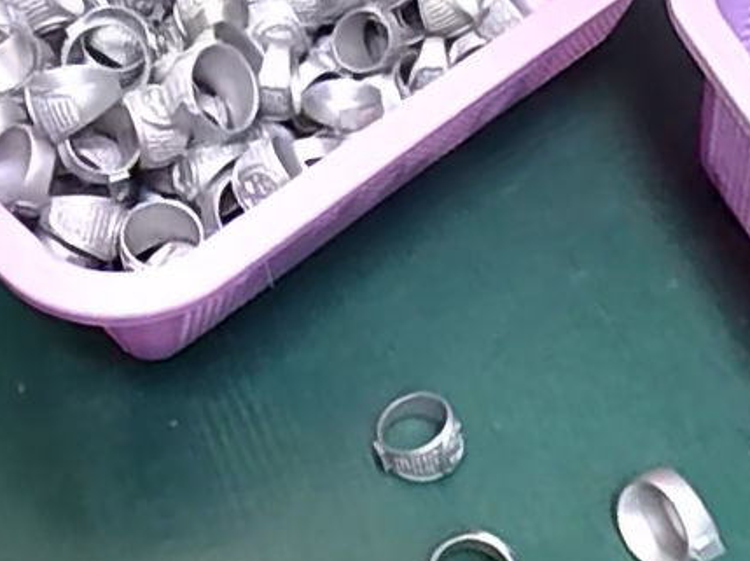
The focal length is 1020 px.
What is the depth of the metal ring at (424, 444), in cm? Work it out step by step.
Edge pixels: (418, 391), (418, 485)
True span ≈ 2.8 cm
Span in pixels = 485 - 391 = 94 px
Distance = focal length · true span / span in pixels = 1020 · 2.8 / 94 = 30.4 cm
